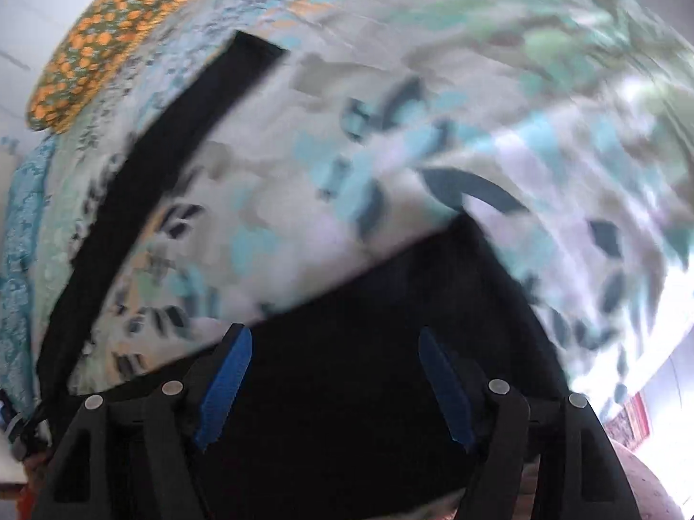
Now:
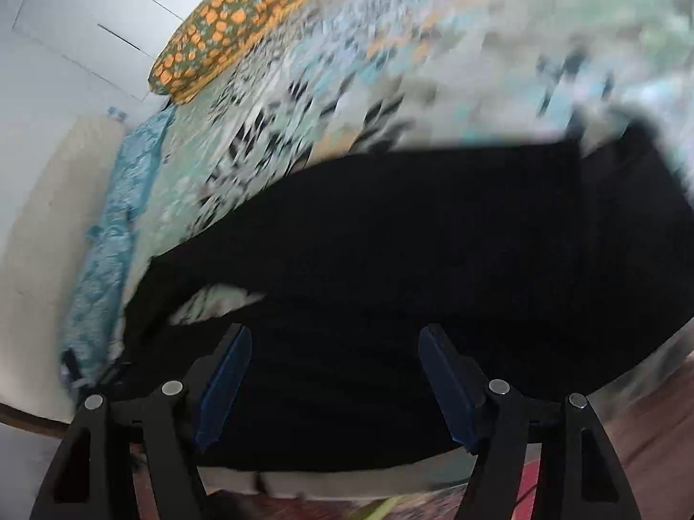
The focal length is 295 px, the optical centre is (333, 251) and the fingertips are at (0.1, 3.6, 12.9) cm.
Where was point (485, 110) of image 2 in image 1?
[266, 189]
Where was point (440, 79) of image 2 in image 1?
[233, 141]
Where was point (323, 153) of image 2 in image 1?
[140, 233]
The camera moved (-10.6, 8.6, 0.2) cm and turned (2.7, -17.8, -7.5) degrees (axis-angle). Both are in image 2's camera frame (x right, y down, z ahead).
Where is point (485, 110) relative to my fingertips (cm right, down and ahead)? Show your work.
Same point in image 1: (266, 189)
Lens distortion: too large to triangulate
Depth ≈ 20.3 cm
Right of the camera ≈ 12.8 cm
Down from the camera ≈ -11.9 cm
Offset = (right, down, depth) - fingertips = (12.8, -11.9, 20.3) - (0.1, 3.6, 12.9) = (12.7, -15.5, 7.4) cm
Between the fingers? no
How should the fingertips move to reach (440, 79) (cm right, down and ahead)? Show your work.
Same point in image 1: (233, 141)
Lens distortion: too large to triangulate
Depth ≈ 24.9 cm
Right of the camera ≈ 11.0 cm
Down from the camera ≈ -17.7 cm
Offset = (right, down, depth) - fingertips = (11.0, -17.7, 24.9) - (0.1, 3.6, 12.9) = (10.9, -21.3, 12.0) cm
Between the fingers? no
